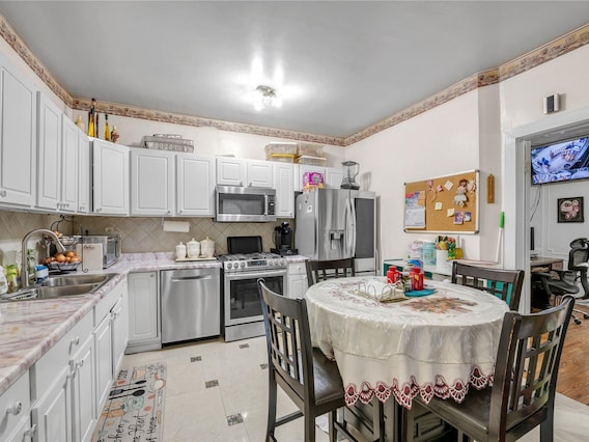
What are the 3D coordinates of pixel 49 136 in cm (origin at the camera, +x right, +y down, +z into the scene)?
(-162, -56, 192)

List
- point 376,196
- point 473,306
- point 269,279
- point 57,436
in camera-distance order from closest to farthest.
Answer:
point 57,436, point 473,306, point 269,279, point 376,196

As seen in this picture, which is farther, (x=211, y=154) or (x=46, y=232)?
(x=211, y=154)

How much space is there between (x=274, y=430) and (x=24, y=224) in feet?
8.01

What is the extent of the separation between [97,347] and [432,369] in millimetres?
1932

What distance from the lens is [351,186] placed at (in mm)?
4113

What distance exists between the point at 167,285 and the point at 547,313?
3.04 m

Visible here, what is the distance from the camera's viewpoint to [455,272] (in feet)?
7.39

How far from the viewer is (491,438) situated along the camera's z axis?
108 cm

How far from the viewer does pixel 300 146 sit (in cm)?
421

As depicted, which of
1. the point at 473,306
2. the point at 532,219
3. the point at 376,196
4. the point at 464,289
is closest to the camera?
the point at 473,306

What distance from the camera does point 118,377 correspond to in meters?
2.49

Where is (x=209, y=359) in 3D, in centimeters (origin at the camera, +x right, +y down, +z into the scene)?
(-83, 137, 284)

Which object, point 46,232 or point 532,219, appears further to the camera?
point 532,219

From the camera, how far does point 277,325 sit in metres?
1.45

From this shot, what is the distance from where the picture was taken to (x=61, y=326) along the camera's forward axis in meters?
1.24

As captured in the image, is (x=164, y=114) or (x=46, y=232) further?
(x=164, y=114)

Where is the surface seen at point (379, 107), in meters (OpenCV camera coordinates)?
(1.05, -1.41, 3.52)

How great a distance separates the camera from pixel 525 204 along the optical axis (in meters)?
2.61

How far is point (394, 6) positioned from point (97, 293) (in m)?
2.67

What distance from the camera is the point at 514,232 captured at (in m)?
2.57

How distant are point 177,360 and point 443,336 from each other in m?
2.53

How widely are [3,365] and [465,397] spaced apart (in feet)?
5.70
